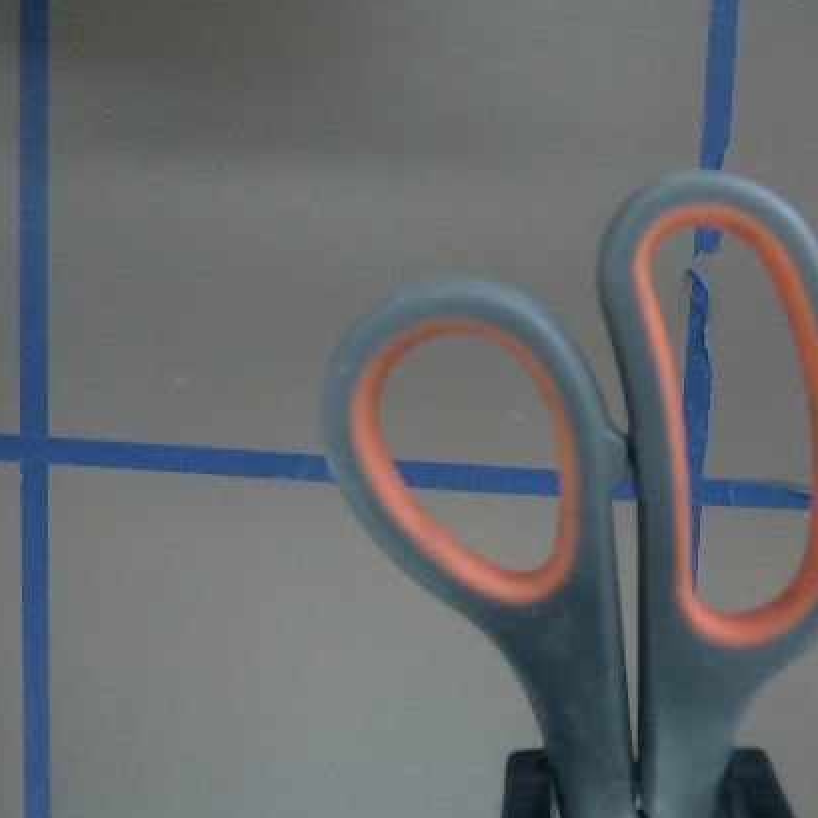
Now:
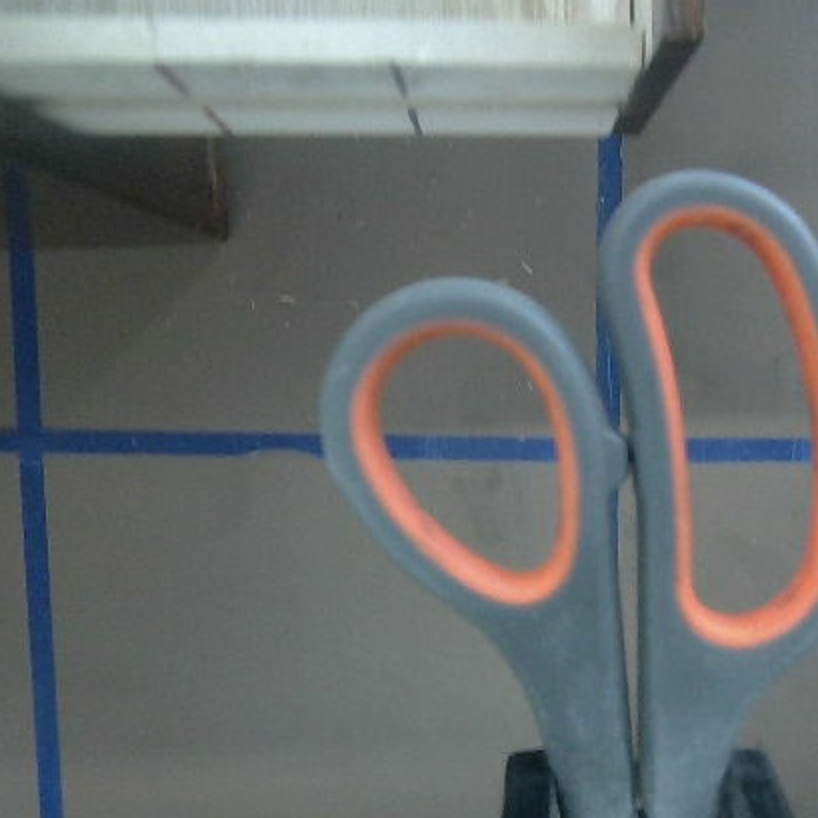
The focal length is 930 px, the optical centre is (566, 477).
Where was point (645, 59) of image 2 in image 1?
out of view
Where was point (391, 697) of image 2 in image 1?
[456, 102]
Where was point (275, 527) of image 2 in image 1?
out of view
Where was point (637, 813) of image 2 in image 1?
moved
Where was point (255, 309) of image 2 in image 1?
out of view
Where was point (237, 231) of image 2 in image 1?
out of view
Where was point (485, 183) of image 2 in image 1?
out of view
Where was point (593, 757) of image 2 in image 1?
moved
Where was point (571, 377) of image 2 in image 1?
moved
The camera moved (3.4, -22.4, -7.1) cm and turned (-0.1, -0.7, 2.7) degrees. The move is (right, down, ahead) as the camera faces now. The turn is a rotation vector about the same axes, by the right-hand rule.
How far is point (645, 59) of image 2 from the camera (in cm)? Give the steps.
Same point in image 1: out of view, so can't triangulate
Estimated depth ≈ 20.8 cm
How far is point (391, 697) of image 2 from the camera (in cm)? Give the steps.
Same point in image 1: (456, 102)
Lens distortion: small
Without the rotation = (456, 102) rotated by (0.1, 0.7, -2.7) degrees = (450, 106)
Shift in y = 106 - 697 = -591 px
Pixels from centre = 106 - 477 = -371 px
Depth = (focal length * move down - pixels from centre * move ahead) / shift = (930 * (-22.4) - (-371) * (-7.1)) / (-591) = (-20832 - 2634.1) / (-591) = -23466.1 / (-591) = 39.7 cm
